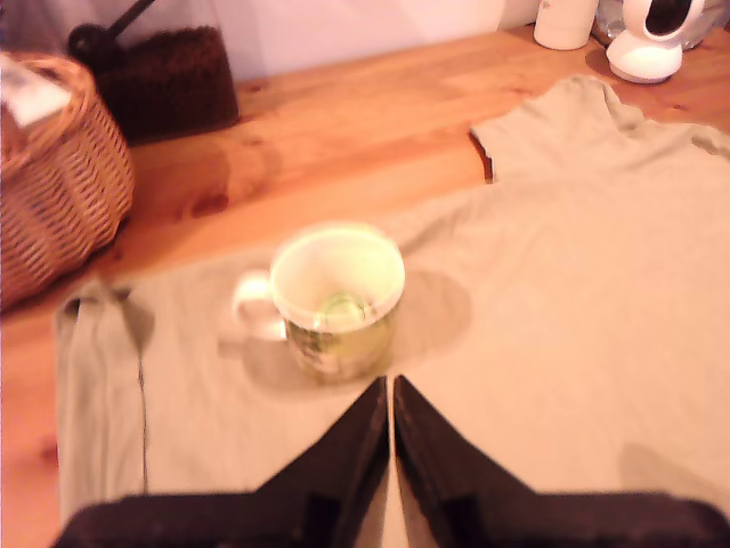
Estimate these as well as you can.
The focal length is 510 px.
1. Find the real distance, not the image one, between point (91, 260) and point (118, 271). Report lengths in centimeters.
Around 2.9 centimetres, point to point.
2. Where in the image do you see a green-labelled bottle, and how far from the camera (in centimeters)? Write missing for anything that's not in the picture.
missing
